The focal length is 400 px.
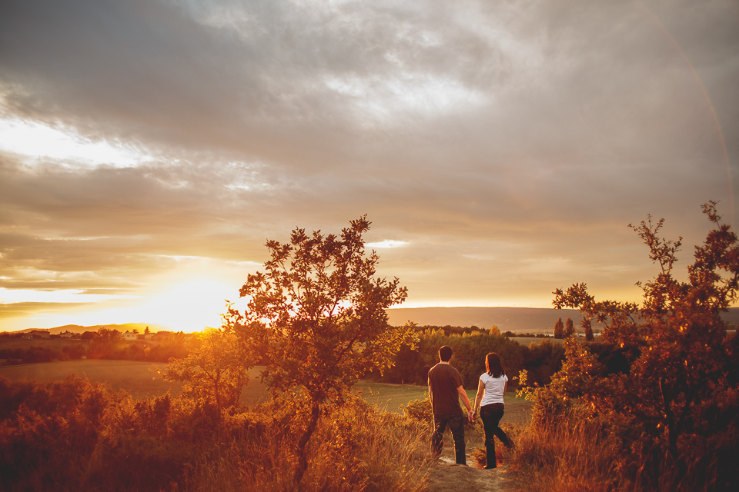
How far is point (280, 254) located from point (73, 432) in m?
5.58

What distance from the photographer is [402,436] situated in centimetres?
948

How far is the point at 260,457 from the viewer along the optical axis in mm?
6449

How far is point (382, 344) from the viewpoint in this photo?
17.9ft

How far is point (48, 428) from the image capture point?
714cm

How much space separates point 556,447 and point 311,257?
5767mm

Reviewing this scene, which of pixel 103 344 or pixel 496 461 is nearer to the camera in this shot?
pixel 496 461

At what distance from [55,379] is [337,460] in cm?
863

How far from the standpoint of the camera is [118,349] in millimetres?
18250

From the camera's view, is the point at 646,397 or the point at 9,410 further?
the point at 9,410

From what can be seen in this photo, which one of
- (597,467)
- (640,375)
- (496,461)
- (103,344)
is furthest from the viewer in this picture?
(103,344)

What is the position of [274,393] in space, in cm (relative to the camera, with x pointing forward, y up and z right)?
(530, -194, -125)

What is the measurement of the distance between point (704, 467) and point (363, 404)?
6.24 meters

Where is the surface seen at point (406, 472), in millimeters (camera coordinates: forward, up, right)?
(6031, -3384, 557)

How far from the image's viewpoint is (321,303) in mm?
5516

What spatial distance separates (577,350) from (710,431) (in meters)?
2.06

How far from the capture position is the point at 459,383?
806cm

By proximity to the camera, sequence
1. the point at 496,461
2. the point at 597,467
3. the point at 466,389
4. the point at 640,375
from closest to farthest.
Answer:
the point at 640,375, the point at 597,467, the point at 496,461, the point at 466,389

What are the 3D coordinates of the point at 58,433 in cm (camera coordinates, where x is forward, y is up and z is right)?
(721, -336, -554)

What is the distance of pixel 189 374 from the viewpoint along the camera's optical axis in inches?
354

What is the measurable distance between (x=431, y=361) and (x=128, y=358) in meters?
17.5

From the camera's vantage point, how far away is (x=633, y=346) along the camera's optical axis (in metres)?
5.71
